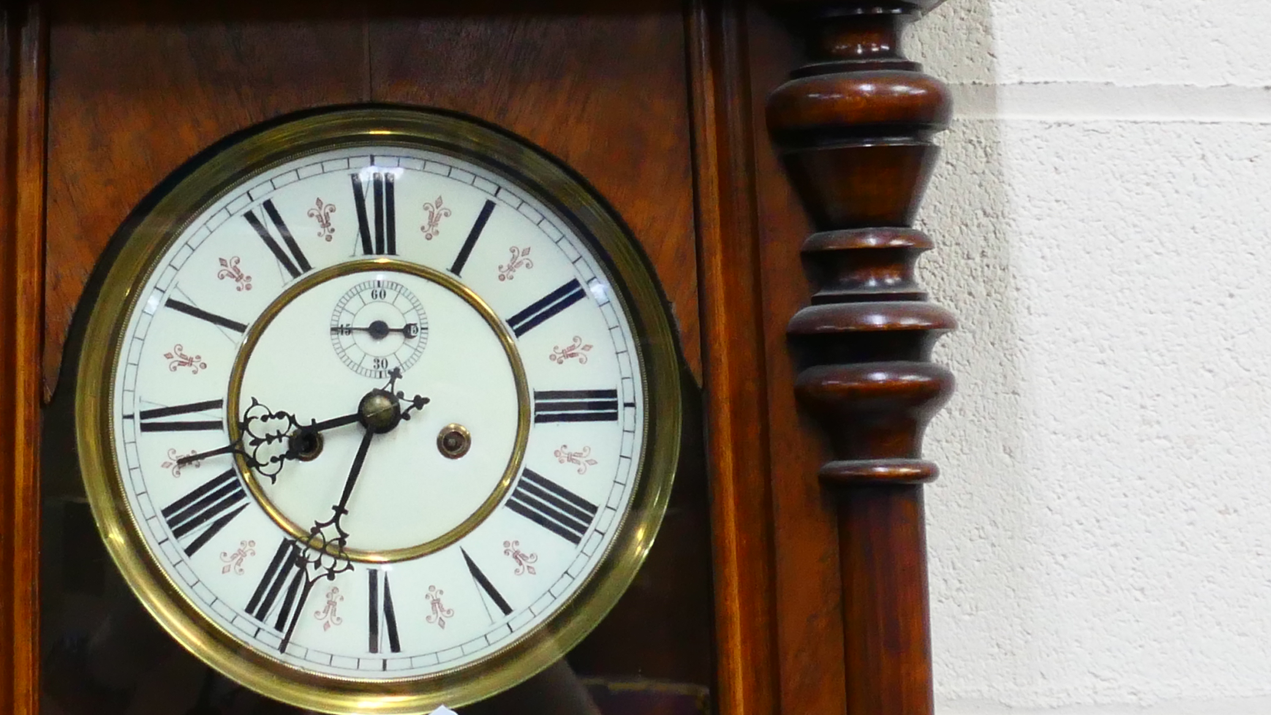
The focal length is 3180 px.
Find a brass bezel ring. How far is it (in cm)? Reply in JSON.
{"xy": [373, 139], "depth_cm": 101.9}
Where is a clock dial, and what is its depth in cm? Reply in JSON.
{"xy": [378, 410], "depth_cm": 100.2}
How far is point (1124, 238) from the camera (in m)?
1.142
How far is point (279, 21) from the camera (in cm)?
101.9
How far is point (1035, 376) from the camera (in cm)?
113.7
